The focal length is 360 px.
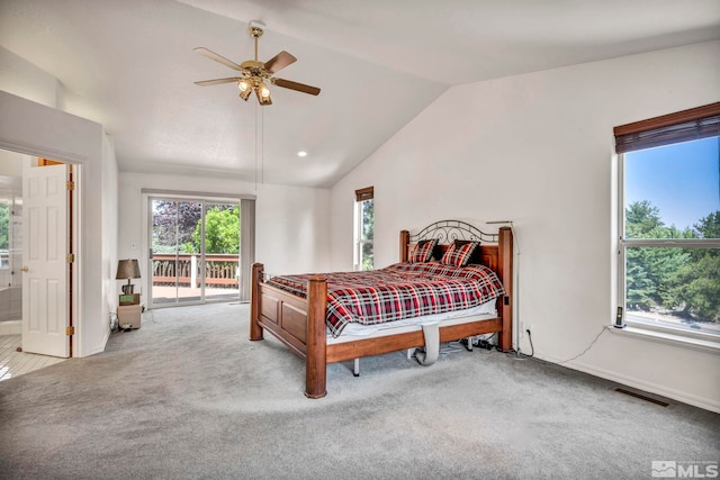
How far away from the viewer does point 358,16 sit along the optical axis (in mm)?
2709

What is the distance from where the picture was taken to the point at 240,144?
5336 millimetres

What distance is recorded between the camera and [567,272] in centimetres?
346

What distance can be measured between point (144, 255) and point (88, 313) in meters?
2.55

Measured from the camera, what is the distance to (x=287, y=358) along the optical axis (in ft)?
11.9

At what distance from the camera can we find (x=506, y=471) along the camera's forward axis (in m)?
1.87

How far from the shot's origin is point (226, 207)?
6.93 m

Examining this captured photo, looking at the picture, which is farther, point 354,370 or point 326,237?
point 326,237

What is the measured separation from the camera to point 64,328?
3.66 m

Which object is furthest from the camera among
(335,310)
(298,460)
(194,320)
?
(194,320)

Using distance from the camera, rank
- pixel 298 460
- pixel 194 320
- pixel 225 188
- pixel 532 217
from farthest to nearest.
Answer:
pixel 225 188
pixel 194 320
pixel 532 217
pixel 298 460

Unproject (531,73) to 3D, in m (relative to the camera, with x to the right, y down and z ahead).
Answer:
(1.81, -1.75, 3.76)

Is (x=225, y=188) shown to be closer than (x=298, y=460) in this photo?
No

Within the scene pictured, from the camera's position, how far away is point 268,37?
10.8ft

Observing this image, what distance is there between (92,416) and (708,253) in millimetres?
4524

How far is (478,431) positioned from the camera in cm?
226

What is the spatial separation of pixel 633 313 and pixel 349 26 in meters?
3.41

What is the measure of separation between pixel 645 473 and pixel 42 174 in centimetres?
554

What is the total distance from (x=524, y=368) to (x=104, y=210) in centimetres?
474

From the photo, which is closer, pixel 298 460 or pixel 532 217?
pixel 298 460

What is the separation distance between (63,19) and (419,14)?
9.02 ft

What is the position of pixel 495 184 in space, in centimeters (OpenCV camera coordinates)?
(158, -64, 415)

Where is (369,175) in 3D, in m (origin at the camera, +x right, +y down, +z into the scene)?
(0.17, -1.14, 6.36)
